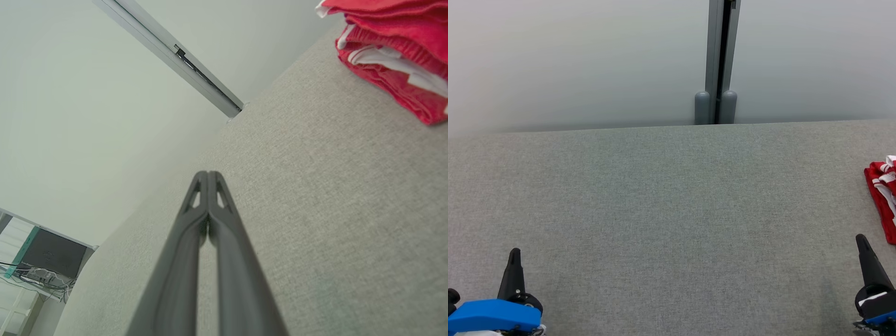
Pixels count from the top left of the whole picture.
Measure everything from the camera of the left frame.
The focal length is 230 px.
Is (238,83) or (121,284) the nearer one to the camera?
(121,284)

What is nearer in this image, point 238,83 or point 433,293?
point 433,293

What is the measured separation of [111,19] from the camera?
54.8cm

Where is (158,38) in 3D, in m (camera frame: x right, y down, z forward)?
(-0.171, -0.339, 0.586)

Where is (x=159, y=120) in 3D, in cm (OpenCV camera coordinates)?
(-20.9, -15.4, 73.3)

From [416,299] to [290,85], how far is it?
11.06 inches

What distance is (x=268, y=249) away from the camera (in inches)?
7.83

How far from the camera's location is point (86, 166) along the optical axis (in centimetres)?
83.6

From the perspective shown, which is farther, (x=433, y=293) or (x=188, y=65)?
(x=188, y=65)

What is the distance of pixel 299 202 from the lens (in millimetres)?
202

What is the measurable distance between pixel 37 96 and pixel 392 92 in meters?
0.86

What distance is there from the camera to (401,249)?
13.6 cm

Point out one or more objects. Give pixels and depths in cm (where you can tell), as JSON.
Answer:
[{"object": "garment", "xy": [423, 51], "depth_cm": 12.6}, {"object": "dark box", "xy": [51, 254]}]

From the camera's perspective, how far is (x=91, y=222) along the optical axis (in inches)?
41.36

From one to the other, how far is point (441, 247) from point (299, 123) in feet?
0.56

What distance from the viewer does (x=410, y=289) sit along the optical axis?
0.12 metres

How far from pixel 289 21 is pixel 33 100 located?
77.0cm

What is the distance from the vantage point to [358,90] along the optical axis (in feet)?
0.74
